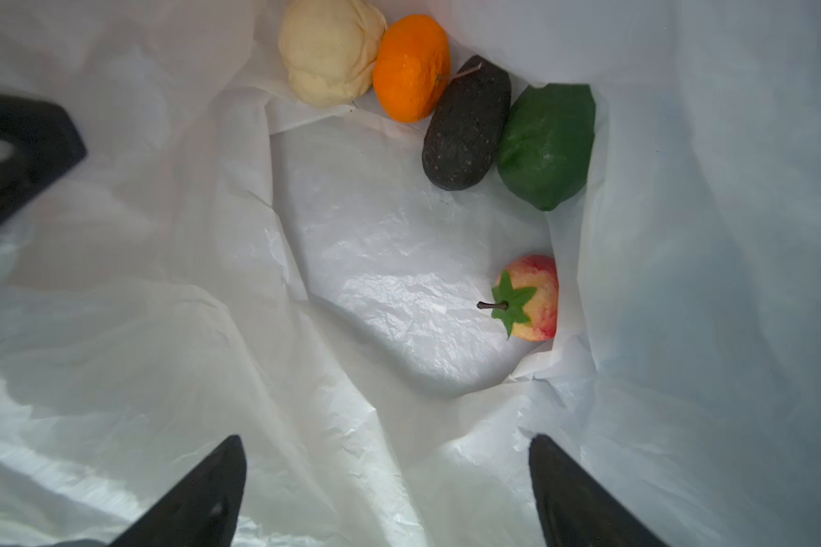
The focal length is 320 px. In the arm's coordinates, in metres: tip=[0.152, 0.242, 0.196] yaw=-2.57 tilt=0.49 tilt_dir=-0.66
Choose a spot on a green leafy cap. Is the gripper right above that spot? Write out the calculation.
Green leafy cap: at (516, 301)
Where the gripper would land: (419, 333)
Gap right in the image ≈ 0.071 m
Gap up in the image ≈ 0.031 m
Image right, in the arm's axes = (cos(yaw), sin(yaw)) = (cos(-2.57), sin(-2.57)) = (-0.841, -0.541)
Image up, in the arm's axes = (-sin(yaw), cos(yaw)) = (0.541, -0.841)
Move = gap right × image right + gap up × image up = 0.071 × (-0.841, -0.541) + 0.031 × (0.541, -0.841) = (-0.043, -0.064) m
Target = tip + move = (0.152, 0.242) + (-0.043, -0.064) = (0.109, 0.178) m
Length of the move = √((-0.043)² + (-0.064)²) = 0.077 m
Lined up (within 0.02 m)? 0.077 ≥ 0.02, so no
